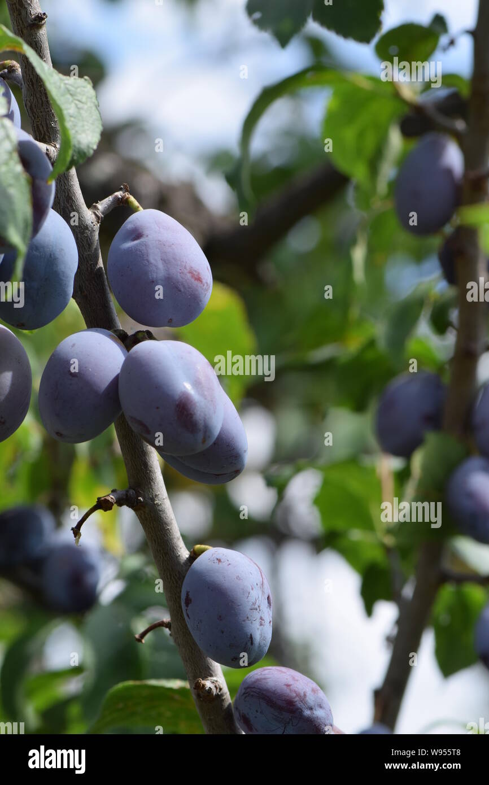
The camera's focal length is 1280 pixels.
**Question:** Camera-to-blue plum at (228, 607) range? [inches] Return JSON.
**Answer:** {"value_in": 16.8}

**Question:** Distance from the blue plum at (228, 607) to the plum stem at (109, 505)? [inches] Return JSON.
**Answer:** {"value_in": 2.1}

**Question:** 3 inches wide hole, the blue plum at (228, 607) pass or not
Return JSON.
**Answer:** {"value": true}

